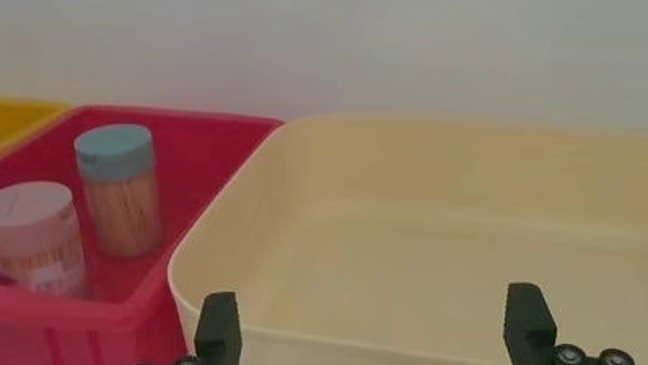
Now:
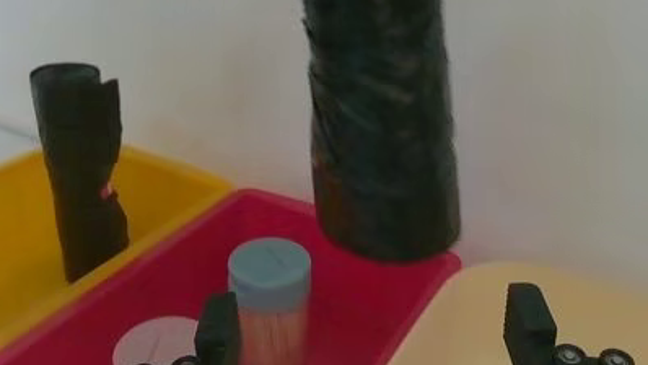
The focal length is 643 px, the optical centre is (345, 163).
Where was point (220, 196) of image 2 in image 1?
[57, 114]
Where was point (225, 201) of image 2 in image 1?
[63, 116]
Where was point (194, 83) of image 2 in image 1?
[15, 15]
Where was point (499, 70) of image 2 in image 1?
out of view
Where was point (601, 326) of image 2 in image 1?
[412, 151]
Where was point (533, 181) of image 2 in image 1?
[345, 56]
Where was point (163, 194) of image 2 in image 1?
out of view
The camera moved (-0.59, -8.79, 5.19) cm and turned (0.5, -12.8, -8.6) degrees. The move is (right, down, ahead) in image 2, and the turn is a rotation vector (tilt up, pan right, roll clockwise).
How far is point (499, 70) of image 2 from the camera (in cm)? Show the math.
Same point in image 1: out of view, so can't triangulate
Estimated depth: about 45.2 cm
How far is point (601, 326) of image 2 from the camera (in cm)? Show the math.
Same point in image 1: (412, 151)
Lens distortion: small
With the camera's turn undone = (412, 151) rotated by (-0.5, 12.8, 8.6) degrees = (563, 178)
Disparity in y = 178 - 326 = -148 px
Pixels from centre = 178 - 163 = 15 px
Depth = (focal length * move down - pixels from centre * move ahead) / disparity = (643 * (-8.79) - 15 * 5.19) / (-148) = (-5651.97 - 77.85) / (-148) = -5729.82 / (-148) = 38.7 cm
